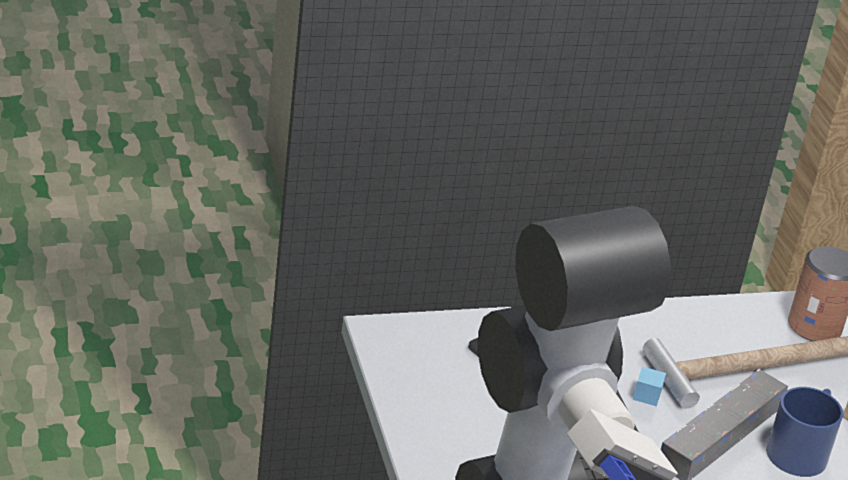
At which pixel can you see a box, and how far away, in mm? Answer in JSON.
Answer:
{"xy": [723, 424], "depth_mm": 2251}

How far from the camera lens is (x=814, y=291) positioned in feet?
7.972

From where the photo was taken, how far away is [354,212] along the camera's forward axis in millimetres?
2732

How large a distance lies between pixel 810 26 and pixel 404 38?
614 mm

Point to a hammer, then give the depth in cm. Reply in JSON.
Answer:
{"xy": [734, 363], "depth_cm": 237.9}

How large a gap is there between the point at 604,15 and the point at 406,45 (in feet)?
0.943

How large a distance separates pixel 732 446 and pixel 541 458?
0.470m

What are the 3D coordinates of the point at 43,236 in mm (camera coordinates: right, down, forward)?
(-751, -7, 3678)

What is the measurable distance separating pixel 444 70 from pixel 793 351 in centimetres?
62.7

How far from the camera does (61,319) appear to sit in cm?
347.4

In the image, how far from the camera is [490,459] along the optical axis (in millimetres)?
1956

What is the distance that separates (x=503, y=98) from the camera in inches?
105.34

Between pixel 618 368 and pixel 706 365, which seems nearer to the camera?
pixel 618 368

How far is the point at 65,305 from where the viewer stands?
3509 millimetres

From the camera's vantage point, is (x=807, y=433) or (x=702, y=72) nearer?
(x=807, y=433)

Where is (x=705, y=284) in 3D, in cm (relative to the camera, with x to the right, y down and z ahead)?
(45.1, 7.1, 298.4)

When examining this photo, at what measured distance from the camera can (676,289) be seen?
117.15 inches

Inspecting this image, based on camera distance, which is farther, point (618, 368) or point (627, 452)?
point (618, 368)

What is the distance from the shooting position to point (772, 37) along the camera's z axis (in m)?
2.727
